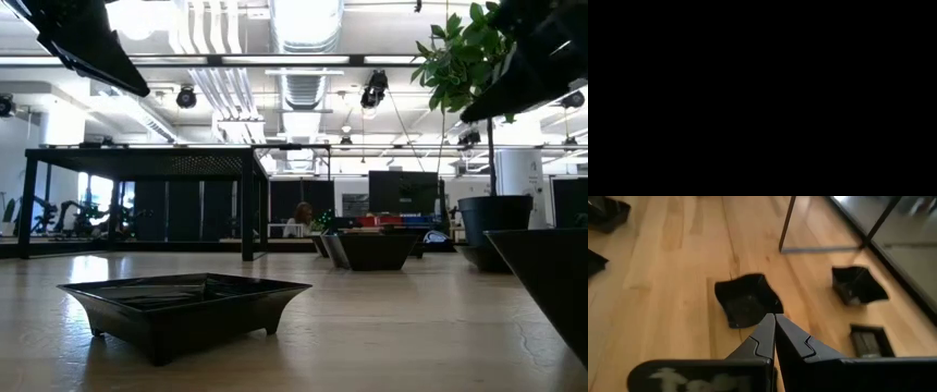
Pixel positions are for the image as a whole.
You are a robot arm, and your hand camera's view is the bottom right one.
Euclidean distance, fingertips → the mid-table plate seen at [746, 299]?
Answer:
Roughly 19.7 centimetres.
